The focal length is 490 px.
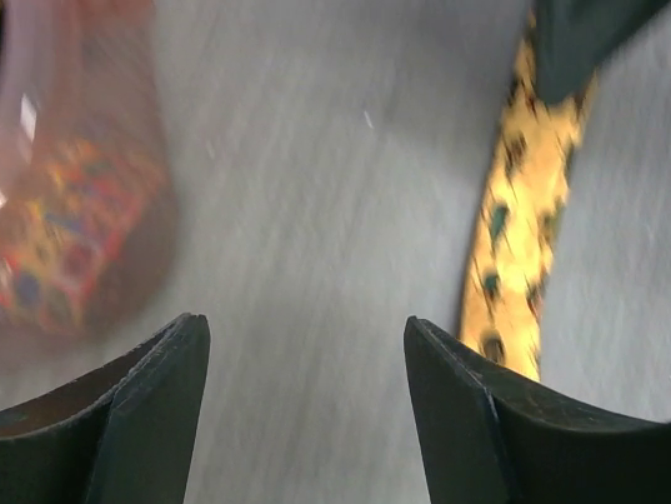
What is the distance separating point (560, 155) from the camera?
0.832 ft

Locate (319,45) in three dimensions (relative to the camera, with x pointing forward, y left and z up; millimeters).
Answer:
(293, 10, 122)

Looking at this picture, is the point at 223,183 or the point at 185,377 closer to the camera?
the point at 185,377

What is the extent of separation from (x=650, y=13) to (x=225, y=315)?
0.22 m

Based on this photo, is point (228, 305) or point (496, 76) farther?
point (496, 76)

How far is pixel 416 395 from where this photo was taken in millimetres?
137

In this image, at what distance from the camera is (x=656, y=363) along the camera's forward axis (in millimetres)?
240

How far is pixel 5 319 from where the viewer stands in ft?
0.76

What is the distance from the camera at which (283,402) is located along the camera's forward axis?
24.6 cm

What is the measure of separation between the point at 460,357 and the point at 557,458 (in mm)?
50

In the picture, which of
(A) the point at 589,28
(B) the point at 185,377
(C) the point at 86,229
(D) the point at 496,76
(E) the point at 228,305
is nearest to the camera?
(B) the point at 185,377

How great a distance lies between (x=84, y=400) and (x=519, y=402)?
0.246ft

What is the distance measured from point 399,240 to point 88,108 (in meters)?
0.19

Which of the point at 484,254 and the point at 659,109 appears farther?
the point at 659,109

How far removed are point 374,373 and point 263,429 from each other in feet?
0.21

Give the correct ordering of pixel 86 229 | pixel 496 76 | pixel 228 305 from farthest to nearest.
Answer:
pixel 496 76
pixel 228 305
pixel 86 229

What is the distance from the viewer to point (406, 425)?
240 millimetres

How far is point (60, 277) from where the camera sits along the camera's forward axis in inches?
8.67

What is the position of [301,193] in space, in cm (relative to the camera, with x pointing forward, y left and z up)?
(27.2, 1.9, 3.2)

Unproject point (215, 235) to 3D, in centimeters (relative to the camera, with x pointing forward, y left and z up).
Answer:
(26.8, 6.6, 0.9)

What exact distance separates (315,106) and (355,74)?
30 millimetres

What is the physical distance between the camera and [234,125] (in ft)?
0.93

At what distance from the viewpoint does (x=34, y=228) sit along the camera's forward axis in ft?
0.75
